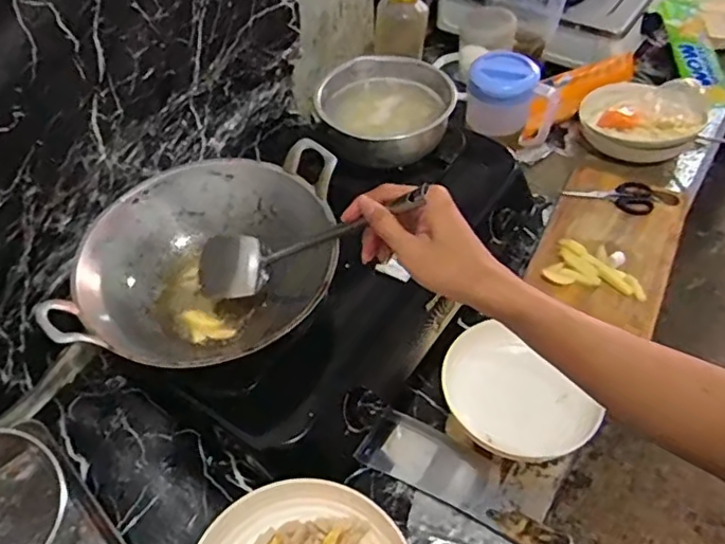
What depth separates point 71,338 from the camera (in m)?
0.584

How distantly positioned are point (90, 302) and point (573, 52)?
0.933m

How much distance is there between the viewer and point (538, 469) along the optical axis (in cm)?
71.7

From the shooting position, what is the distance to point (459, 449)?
74.6 cm

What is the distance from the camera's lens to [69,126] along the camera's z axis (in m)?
0.656

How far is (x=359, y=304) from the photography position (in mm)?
785

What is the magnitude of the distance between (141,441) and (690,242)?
5.483 ft

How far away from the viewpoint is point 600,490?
143.8 centimetres

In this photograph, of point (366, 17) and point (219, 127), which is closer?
point (219, 127)

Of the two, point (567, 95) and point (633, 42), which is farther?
point (633, 42)

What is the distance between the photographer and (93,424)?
0.773 m

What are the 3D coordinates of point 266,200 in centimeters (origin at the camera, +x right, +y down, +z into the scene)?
(-12.0, -8.9, 76.2)

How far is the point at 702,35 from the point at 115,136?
103.4cm

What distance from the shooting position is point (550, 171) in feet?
3.311

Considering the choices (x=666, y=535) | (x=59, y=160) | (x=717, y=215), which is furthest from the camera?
(x=717, y=215)

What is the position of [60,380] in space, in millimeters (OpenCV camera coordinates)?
(-408, 146, 815)

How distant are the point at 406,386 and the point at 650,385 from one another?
0.365 metres

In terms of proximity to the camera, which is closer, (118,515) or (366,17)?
(118,515)

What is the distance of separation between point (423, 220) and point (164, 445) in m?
0.477

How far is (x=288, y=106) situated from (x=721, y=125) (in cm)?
71.4

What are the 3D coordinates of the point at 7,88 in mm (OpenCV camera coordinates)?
(-340, -176, 575)

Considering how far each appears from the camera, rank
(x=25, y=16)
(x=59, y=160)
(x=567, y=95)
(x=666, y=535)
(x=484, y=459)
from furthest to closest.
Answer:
(x=666, y=535) → (x=567, y=95) → (x=484, y=459) → (x=59, y=160) → (x=25, y=16)

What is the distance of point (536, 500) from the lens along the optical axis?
69.5 centimetres
